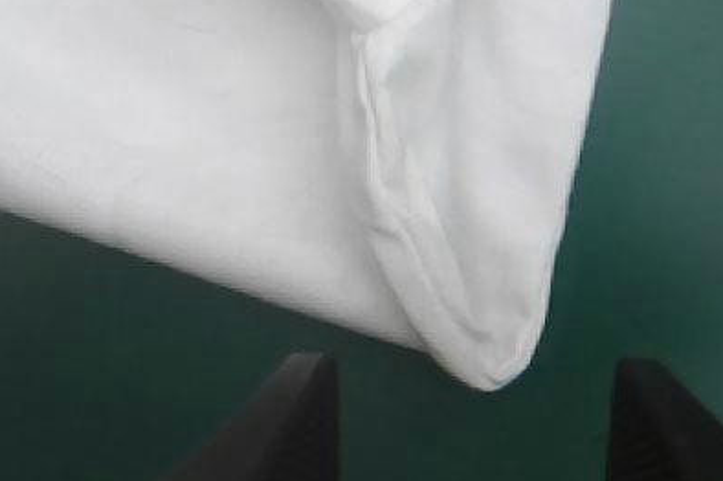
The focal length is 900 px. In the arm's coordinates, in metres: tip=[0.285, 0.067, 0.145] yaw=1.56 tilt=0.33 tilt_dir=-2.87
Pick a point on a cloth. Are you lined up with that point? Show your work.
Cloth: pixel (279, 61)
Where the gripper would land: (496, 337)
Gap right in the picture ~ -0.047 m
Gap up in the picture ~ 0.054 m
Picture right, in the arm's axes = (cos(yaw), sin(yaw)) = (cos(1.56), sin(1.56)) = (0.011, 1.000)
Picture up, in the arm's axes = (-sin(yaw), cos(yaw)) = (-1.000, 0.011)
Move = gap right * picture right + gap up * picture up = -0.047 * (0.011, 1.000) + 0.054 * (-1.000, 0.011) = (-0.055, -0.046) m
Goal = tip + move = (0.285, 0.067) + (-0.055, -0.046) = (0.230, 0.021) m
Distance to move = sqrt((-0.055)**2 + (-0.046)**2) = 0.072 m
Lined up (within 0.02 m)? 0.072 >= 0.02, so no
